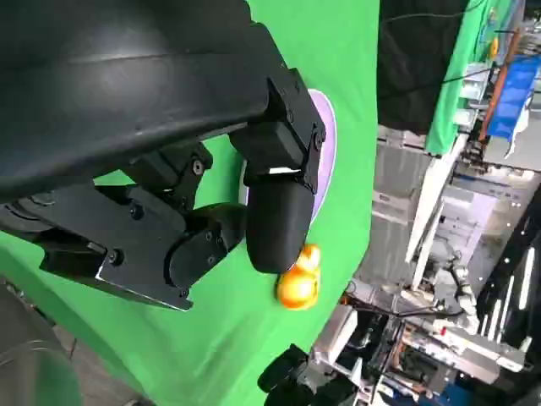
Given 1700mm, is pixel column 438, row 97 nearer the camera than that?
yes
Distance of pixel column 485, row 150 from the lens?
134cm
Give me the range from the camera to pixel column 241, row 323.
44cm
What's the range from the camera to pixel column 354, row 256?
84cm
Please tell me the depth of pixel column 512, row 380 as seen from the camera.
377cm
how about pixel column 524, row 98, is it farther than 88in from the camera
no
